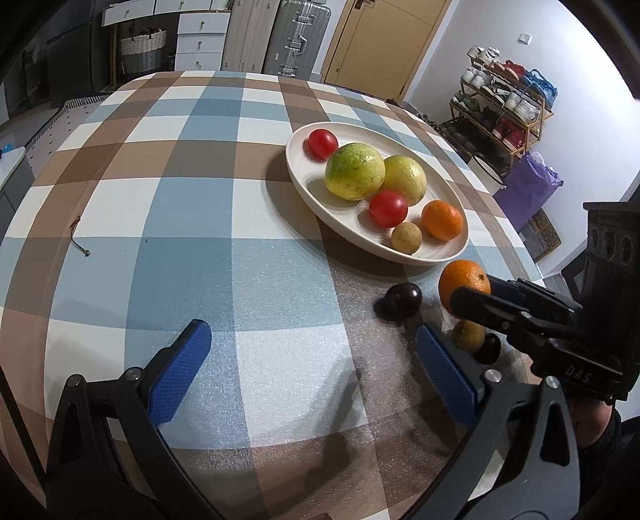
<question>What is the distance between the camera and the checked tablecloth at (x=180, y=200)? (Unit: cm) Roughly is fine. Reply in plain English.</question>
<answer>The checked tablecloth at (x=180, y=200) lies at roughly 16 cm from the camera.</answer>
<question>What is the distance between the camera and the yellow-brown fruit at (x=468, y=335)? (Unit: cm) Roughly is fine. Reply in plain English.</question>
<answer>The yellow-brown fruit at (x=468, y=335) lies at roughly 14 cm from the camera.</answer>
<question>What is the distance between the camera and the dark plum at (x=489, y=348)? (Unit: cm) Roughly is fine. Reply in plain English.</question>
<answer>The dark plum at (x=489, y=348) lies at roughly 14 cm from the camera.</answer>
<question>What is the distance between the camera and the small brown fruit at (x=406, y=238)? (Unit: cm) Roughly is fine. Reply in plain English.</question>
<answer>The small brown fruit at (x=406, y=238) lies at roughly 17 cm from the camera.</answer>
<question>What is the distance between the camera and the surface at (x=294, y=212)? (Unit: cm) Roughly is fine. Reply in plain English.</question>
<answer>The surface at (x=294, y=212) lies at roughly 19 cm from the camera.</answer>
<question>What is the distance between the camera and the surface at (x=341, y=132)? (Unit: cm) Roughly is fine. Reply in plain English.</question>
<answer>The surface at (x=341, y=132) lies at roughly 26 cm from the camera.</answer>
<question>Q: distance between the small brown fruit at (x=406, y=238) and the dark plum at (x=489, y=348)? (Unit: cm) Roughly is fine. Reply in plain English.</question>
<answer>The vector from the small brown fruit at (x=406, y=238) to the dark plum at (x=489, y=348) has a length of 11 cm.</answer>
